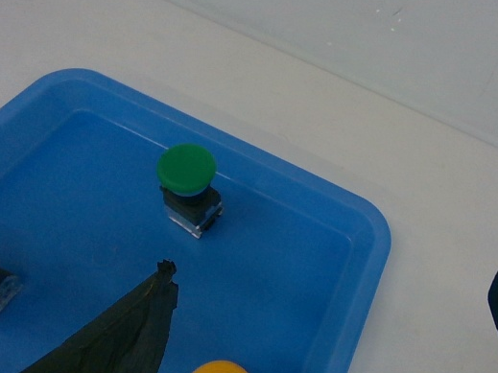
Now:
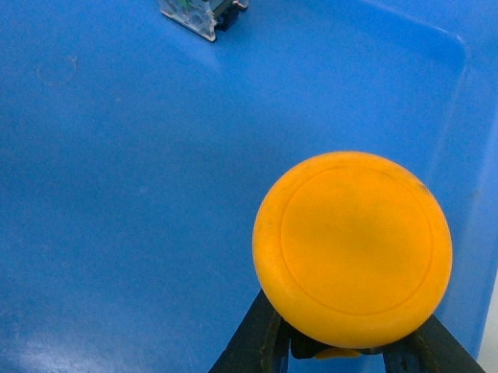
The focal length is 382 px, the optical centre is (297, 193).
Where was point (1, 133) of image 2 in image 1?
[69, 299]
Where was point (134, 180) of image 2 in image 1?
hidden
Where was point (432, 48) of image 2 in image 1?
[332, 243]
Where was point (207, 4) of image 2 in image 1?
[197, 226]
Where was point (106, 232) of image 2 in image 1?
hidden
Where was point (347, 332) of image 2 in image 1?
out of view
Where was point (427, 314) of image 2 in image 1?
on the gripper
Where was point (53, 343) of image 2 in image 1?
out of view
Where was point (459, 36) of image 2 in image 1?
[348, 236]
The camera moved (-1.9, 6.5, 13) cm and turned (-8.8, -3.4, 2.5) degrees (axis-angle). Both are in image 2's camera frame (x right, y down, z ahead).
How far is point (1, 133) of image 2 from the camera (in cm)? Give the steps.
In image 1: (69, 299)
Lens distortion: small
Without the rotation = (69, 299) rotated by (8.8, 3.4, -2.5) degrees = (108, 244)
Shift in y = 244 - 133 = 111 px
Pixels from centre = 244 - 193 = 51 px
Depth = (focal length · move down - pixels from centre · move ahead) / shift = (382 · 6.5 - 51 · 13) / 111 = (2483 - 663) / 111 = 1820 / 111 = 16.4 cm
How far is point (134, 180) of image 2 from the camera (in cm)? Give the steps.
In image 1: hidden, so can't triangulate
Depth by eye ≈ 15.5 cm
